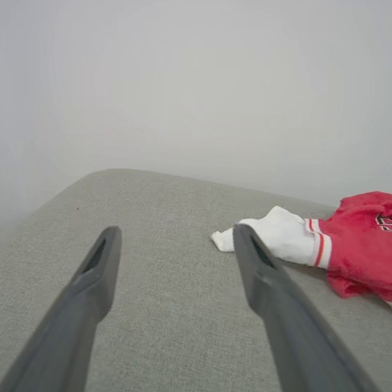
**Find the distance between pixel (76, 70) and the camera.
[1] 233.6 cm
[2] 123.1 cm
[3] 64.8 cm**
[3] 64.8 cm

**Answer this for the image: pixel (18, 286) closer to the camera than pixel (139, 193)?
[1] Yes
[2] No**
[1] Yes

**In this image, is pixel (20, 10) over 90 cm away from the camera?
[1] No
[2] Yes**
[1] No

**Pixel (222, 312) is how far from the camera?
[1] 12.8 cm
[2] 6.3 cm
[3] 26.0 cm**
[3] 26.0 cm

**How much distance separates the camera from pixel (196, 260)?
[1] 16.8 cm
[2] 31.6 cm
[3] 8.9 cm
[4] 4.7 cm**
[2] 31.6 cm

